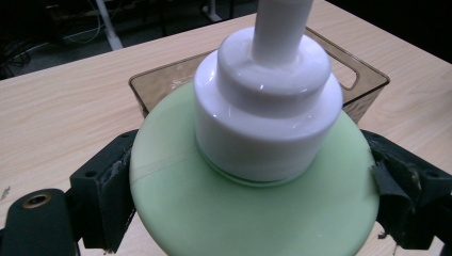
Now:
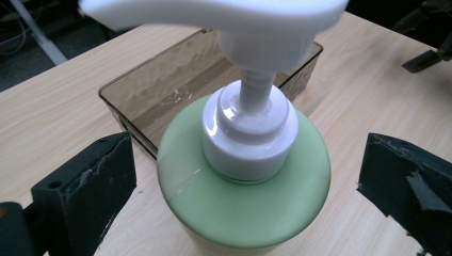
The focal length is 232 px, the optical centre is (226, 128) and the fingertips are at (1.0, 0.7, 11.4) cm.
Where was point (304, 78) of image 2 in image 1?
[359, 111]
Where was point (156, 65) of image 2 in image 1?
[194, 65]
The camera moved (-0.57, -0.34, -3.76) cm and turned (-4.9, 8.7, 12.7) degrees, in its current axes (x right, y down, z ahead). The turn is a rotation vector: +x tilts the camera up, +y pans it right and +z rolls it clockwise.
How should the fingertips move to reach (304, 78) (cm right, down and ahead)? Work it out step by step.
Same point in image 1: (359, 111)
Lens distortion: small
Corrected for the turn = (359, 111) rotated by (4.9, -8.7, -12.7) degrees = (309, 69)
Shift in y = 69 - 78 = -9 px, too small to triangulate
Estimated depth ~ 32.7 cm
Right of the camera = (x - centre x) * depth / focal length = (304 - 226) * 32.7 / 232 = 11.0 cm
Down from the camera = (y - centre y) * depth / focal length = (78 - 128) * 32.7 / 232 = -7.0 cm
Offset = (right, down, depth) - fingertips = (11.0, -7.0, 32.7) - (1.0, 0.7, 11.4) = (10.0, -7.7, 21.3) cm
Between the fingers? no
